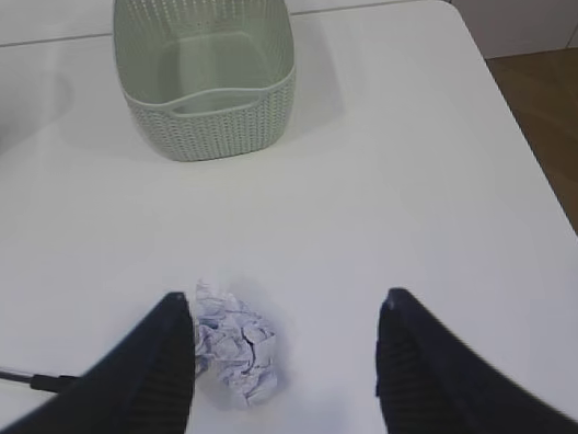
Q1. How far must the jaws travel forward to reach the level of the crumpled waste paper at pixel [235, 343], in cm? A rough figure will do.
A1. 19 centimetres

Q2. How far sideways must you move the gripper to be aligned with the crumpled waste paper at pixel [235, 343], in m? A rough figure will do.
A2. left 0.03 metres

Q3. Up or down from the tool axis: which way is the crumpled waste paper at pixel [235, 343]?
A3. down

